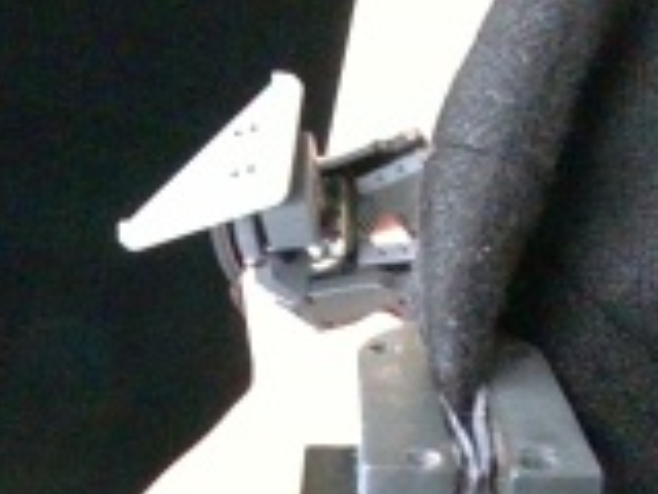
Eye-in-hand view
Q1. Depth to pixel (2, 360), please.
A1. 1278 mm.

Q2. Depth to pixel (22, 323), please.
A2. 1274 mm.

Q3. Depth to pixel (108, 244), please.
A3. 1293 mm.

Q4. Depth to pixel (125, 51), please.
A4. 1237 mm.

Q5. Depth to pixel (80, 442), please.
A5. 1357 mm.

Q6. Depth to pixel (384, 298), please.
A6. 361 mm.

